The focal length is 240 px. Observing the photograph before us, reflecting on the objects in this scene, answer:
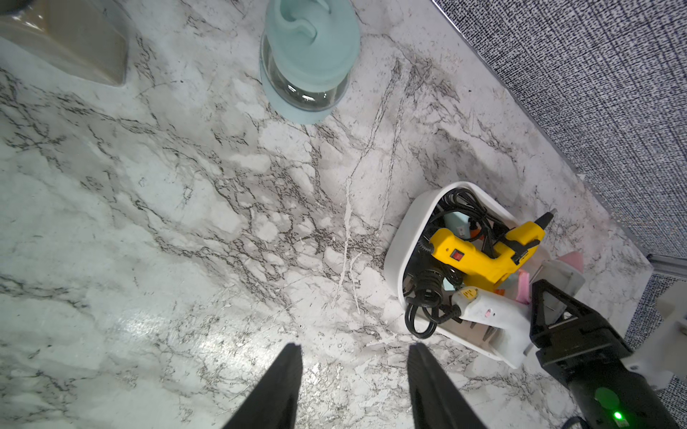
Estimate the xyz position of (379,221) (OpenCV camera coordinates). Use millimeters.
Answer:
(37, 3, 315)

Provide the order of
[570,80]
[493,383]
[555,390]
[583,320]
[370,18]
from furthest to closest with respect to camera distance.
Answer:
[555,390] → [493,383] → [570,80] → [370,18] → [583,320]

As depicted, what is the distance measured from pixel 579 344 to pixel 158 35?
0.458 meters

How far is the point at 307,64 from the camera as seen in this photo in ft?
0.546

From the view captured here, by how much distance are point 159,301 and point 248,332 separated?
3.74 inches

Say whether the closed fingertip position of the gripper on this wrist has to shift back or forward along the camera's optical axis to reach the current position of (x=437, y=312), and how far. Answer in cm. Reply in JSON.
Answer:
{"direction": "forward", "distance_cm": 17.3}

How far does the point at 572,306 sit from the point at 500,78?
0.981ft

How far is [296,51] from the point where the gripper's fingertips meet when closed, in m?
0.175

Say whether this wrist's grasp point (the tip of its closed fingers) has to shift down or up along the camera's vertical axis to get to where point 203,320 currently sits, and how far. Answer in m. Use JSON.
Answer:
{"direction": "down", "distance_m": 0.053}

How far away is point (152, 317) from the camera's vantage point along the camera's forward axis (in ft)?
0.802

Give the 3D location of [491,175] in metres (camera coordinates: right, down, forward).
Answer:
(0.215, -0.062, 0.367)

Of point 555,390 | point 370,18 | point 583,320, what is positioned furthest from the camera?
point 555,390

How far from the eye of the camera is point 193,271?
0.826 ft

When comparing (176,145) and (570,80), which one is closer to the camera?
(176,145)

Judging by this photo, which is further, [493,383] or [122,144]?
[493,383]

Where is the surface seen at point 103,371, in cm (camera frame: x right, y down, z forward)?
(-24.5, 14.1, 23.6)

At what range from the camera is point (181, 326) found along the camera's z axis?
25.4 cm

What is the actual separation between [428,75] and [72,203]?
1.307ft

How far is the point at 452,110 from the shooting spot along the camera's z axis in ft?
1.088

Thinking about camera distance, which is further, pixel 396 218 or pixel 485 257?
pixel 396 218

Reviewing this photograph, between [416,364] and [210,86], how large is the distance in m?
0.281

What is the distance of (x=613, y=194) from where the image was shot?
0.469m

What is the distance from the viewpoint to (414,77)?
0.308m

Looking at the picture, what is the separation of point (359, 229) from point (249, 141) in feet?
0.518

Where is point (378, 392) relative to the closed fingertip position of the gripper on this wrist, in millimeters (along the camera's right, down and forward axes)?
(39, 183, 249)

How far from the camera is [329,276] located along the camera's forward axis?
301 mm

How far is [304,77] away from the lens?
6.77 inches
